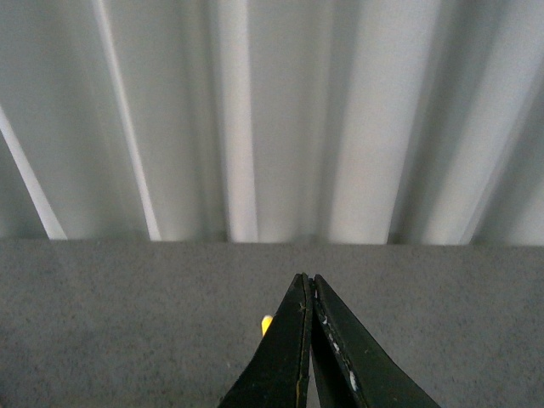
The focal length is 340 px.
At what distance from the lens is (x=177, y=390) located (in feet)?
1.115

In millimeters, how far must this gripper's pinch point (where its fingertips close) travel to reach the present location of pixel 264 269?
401

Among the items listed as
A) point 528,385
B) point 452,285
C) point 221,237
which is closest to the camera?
point 528,385

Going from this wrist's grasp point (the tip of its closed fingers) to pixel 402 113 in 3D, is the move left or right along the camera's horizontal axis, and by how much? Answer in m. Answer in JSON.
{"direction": "right", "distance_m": 0.150}

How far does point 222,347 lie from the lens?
38.3cm

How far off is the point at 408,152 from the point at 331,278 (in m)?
0.200

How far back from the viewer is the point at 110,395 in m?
0.336

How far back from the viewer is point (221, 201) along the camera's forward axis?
0.540 m

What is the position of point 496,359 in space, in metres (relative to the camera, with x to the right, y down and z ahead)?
(0.247, 0.167, 0.370)

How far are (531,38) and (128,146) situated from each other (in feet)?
1.610

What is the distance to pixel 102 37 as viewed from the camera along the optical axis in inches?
14.72

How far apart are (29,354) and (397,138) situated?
0.503 m

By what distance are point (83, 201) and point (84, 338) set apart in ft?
0.733

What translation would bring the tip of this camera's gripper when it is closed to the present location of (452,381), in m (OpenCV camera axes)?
(0.179, 0.158, 0.248)

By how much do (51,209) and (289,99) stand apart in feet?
1.261

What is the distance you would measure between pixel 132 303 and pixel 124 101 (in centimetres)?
25.6

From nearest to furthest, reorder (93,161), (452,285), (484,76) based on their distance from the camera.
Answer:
(484,76) < (452,285) < (93,161)

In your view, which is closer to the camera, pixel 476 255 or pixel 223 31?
pixel 223 31

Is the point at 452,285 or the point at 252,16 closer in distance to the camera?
the point at 252,16

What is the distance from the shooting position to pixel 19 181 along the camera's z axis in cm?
54.0

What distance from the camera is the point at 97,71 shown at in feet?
1.440

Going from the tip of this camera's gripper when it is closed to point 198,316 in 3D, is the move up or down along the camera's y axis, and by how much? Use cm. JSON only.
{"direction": "down", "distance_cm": 11.3}

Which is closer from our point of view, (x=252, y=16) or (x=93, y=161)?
(x=252, y=16)

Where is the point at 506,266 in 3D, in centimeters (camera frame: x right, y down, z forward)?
(34.7, 8.7, 49.8)

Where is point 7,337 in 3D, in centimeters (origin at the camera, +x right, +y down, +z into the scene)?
(-31.3, 15.2, 39.6)

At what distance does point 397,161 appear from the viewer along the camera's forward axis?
1.474 feet

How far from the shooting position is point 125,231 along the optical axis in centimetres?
59.4
